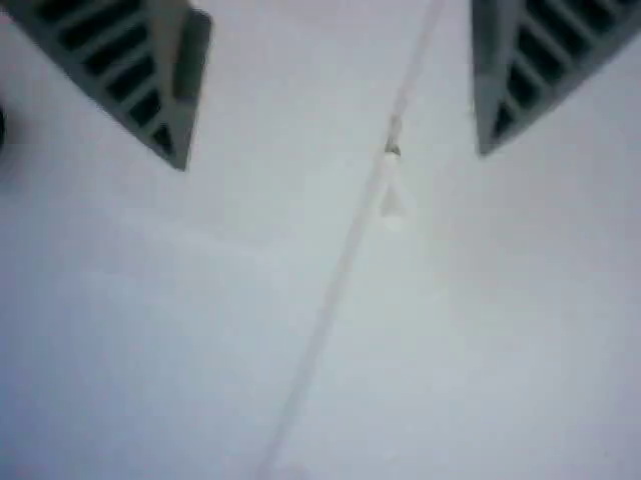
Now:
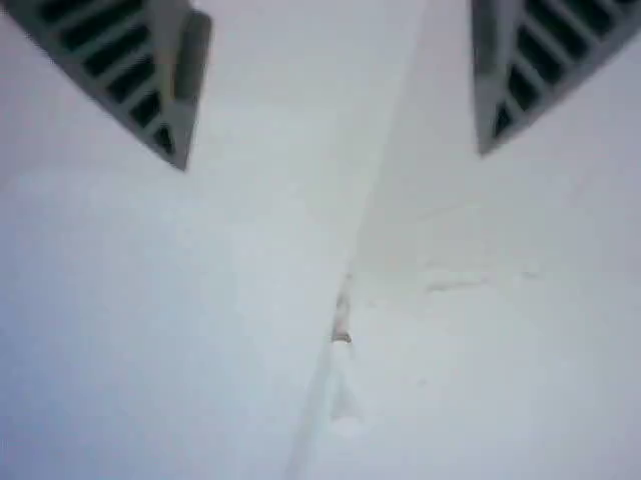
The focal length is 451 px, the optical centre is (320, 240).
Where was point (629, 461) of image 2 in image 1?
out of view
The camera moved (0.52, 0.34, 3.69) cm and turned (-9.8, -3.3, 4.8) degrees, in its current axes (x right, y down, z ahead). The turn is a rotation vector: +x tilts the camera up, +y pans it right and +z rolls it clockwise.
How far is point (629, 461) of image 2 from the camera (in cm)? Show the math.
In image 1: out of view, so can't triangulate
Depth ~ 16.4 cm
